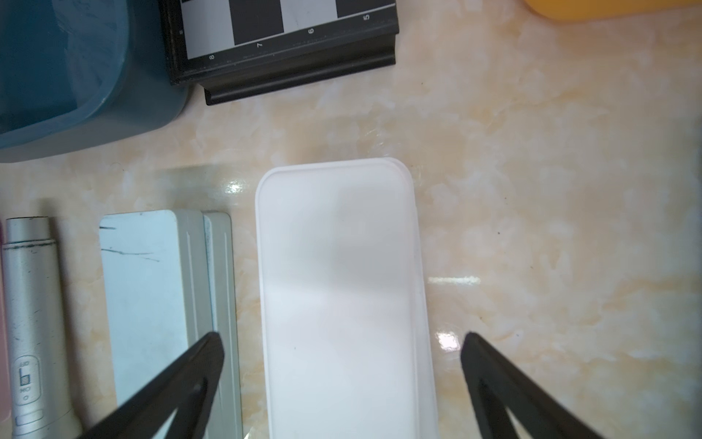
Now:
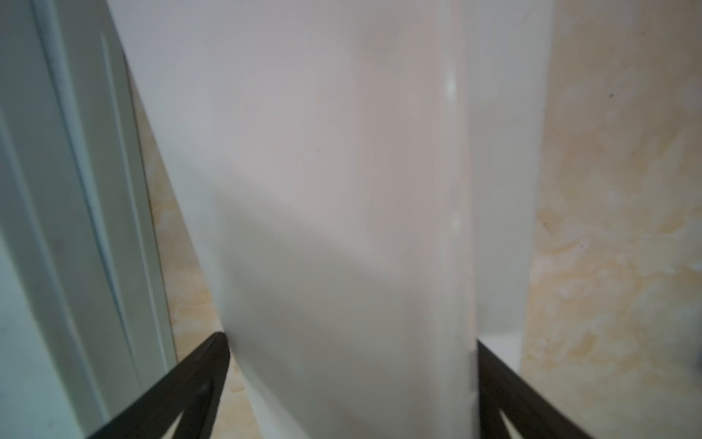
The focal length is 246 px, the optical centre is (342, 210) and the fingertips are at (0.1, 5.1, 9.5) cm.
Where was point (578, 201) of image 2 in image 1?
[501, 301]
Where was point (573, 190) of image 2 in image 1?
[494, 294]
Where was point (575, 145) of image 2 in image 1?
[484, 264]
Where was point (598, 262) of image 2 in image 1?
[537, 348]
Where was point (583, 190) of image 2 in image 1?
[502, 294]
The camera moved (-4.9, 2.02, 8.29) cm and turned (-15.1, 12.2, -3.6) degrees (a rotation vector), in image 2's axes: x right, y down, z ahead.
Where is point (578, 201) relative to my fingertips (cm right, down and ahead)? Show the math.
Same point in image 1: (501, 301)
Lens distortion: small
Without the rotation = (501, 301) rotated by (15.1, -12.2, 3.6) degrees = (425, 234)
Parallax in x = 425 − 578 = -153 px
Pixels from centre = 425 − 342 = 83 px
Depth = (focal length × move right − pixels from centre × move ahead) / parallax = (246 × (-4.9) − 83 × 8.29) / (-153) = (-1205.4 − 688.07) / (-153) = -1893.47 / (-153) = 12.4 cm
Right of the camera = (x − centre x) × depth / focal length = (578 − 342) × 12.4 / 246 = 11.9 cm
Down from the camera = (y − centre y) × depth / focal length = (201 − 210) × 12.4 / 246 = -0.5 cm
From the fingertips = (right, down, depth) − fingertips = (11.9, -0.5, 12.4) − (0.1, 5.1, 9.5) = (11.8, -5.6, 2.9) cm
Would closing now pinch that exact spot? no
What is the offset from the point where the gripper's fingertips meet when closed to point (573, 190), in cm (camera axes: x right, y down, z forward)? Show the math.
Same point in image 1: (494, 294)
Lens distortion: small
Without the rotation = (494, 294) rotated by (15.1, -12.2, 3.6) degrees = (421, 228)
Parallax in x = 421 − 573 = -152 px
Pixels from centre = 421 − 342 = 79 px
Depth = (focal length × move right − pixels from centre × move ahead) / parallax = (246 × (-4.9) − 79 × 8.29) / (-152) = (-1205.4 − 654.91) / (-152) = -1860.31 / (-152) = 12.2 cm
Right of the camera = (x − centre x) × depth / focal length = (573 − 342) × 12.2 / 246 = 11.5 cm
Down from the camera = (y − centre y) × depth / focal length = (190 − 210) × 12.2 / 246 = -1.0 cm
From the fingertips = (right, down, depth) − fingertips = (11.5, -1.0, 12.2) − (0.1, 5.1, 9.5) = (11.4, -6.1, 2.7) cm
Would closing now pinch that exact spot? no
